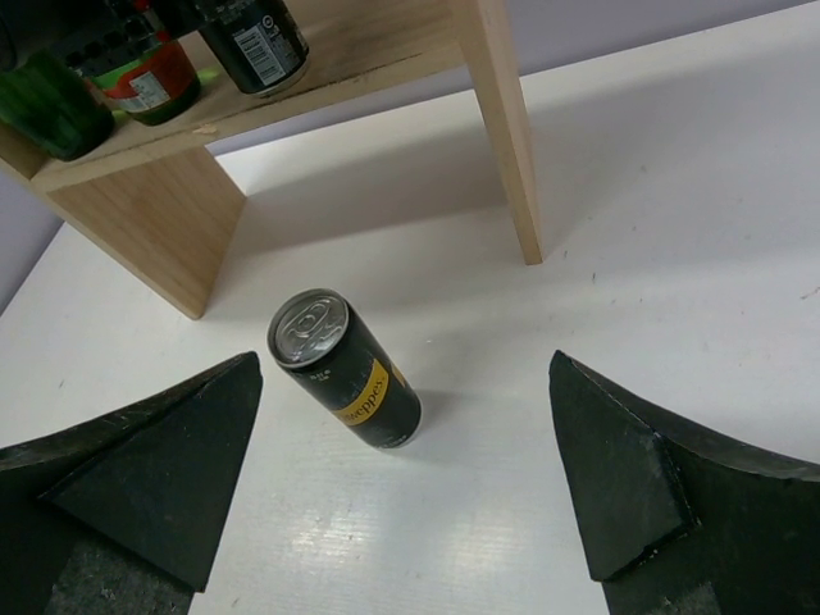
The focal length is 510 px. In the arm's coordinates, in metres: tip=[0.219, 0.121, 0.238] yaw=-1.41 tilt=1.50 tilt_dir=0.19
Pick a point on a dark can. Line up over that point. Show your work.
Dark can: pixel (320, 340)
Spot straight below the gripper: (542, 531)
Offset right in the picture ≈ -0.093 m
Offset up in the picture ≈ 0.083 m
Picture right, in the arm's axes = (cos(yaw), sin(yaw)) = (cos(-1.41), sin(-1.41)) = (0.160, -0.987)
Picture up, in the arm's axes = (-sin(yaw), cos(yaw)) = (0.987, 0.160)
Move = offset right × picture right + offset up × picture up = -0.093 × (0.160, -0.987) + 0.083 × (0.987, 0.160) = (0.067, 0.105) m
New position = tip + move = (0.219, 0.121) + (0.067, 0.105) = (0.286, 0.226) m
Distance to move = √(0.067² + 0.105²) = 0.125 m
Lined up before the move (within 0.02 m)? 0.125 ≥ 0.02, so no
